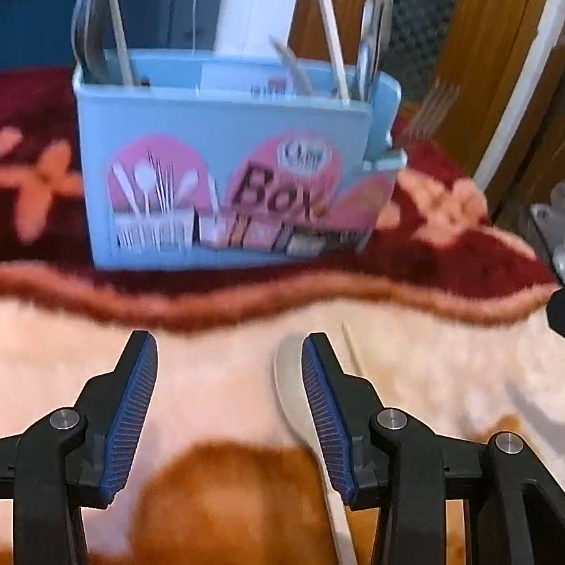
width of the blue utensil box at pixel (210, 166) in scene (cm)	12
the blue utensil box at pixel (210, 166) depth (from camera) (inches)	8
